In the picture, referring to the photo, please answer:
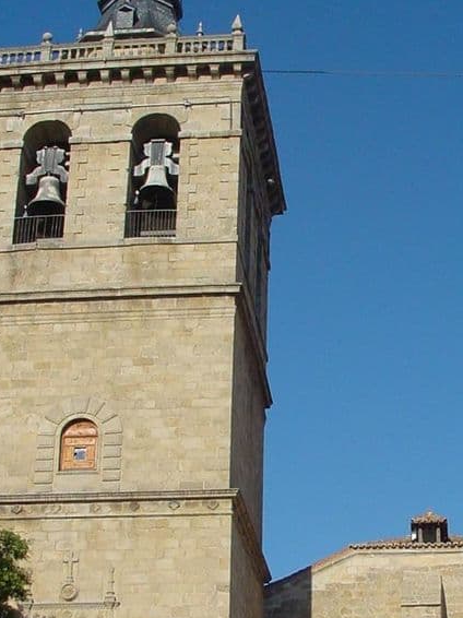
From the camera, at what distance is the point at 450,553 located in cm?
2993

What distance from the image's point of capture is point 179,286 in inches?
1051

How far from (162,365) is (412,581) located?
752 centimetres

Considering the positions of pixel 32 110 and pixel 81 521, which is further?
pixel 32 110

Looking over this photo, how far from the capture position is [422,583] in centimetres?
2912

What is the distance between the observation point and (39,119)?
2923cm

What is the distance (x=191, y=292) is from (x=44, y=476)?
4.38 meters

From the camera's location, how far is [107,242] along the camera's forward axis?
27.5 meters

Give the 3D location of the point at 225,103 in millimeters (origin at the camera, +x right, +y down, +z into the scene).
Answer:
(-110, -4139, 28771)

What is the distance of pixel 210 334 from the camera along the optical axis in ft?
86.4

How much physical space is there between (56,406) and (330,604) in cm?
771

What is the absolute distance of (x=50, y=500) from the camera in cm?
2511

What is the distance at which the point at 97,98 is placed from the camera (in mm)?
29189

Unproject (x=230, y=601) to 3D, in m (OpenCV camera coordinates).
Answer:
(-0.02, 5.04, 24.16)

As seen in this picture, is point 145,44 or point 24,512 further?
point 145,44

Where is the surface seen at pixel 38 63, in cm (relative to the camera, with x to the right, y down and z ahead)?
(-391, -498, 2941)

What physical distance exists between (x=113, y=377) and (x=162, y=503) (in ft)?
9.18

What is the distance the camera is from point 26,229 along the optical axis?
28345mm

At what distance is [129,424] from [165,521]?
6.77ft

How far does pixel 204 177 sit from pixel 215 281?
2440 mm
